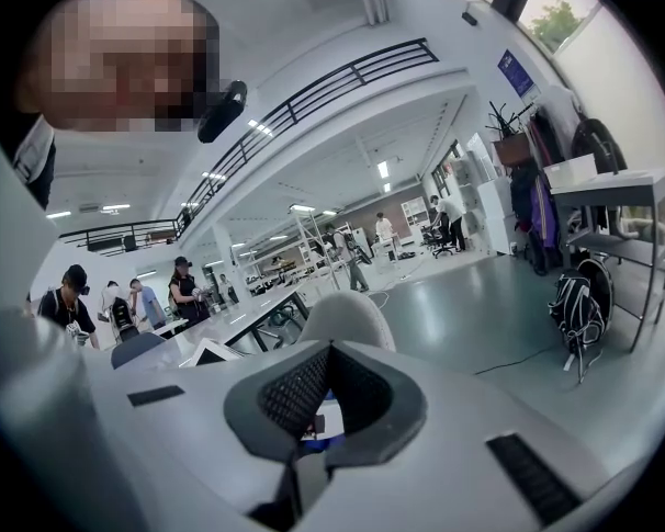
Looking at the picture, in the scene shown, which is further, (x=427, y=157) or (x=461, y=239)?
(x=427, y=157)

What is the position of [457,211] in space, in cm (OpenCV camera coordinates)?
(270.5, -118.1, 297.7)

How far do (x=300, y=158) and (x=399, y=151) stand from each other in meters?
2.815

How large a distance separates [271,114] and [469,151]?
3.404 metres

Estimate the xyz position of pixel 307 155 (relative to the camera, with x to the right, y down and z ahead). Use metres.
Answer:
(-0.391, -1.719, 2.267)

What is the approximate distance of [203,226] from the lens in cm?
341.9

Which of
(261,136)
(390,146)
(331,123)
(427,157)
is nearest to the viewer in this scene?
(331,123)

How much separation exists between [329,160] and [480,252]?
139.35 inches

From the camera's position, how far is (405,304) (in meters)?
1.918

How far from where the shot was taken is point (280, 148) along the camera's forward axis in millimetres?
2198

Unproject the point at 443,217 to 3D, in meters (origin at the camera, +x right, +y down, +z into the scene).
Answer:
(2.572, -1.106, 3.301)

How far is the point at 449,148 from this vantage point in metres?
3.232

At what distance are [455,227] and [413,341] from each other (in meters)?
3.186

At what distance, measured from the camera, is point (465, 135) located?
1956 millimetres

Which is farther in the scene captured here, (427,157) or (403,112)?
(427,157)

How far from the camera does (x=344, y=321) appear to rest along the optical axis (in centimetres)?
28.1

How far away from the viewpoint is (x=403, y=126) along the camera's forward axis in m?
2.442

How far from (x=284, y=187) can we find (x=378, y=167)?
7.176ft

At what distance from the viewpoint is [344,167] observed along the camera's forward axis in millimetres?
3596

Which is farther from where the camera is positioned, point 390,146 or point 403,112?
point 390,146

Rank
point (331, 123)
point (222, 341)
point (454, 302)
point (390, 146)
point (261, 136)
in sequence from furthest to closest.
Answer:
point (390, 146) > point (261, 136) > point (331, 123) > point (454, 302) > point (222, 341)

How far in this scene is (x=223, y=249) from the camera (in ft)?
11.092

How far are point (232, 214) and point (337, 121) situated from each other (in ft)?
9.501
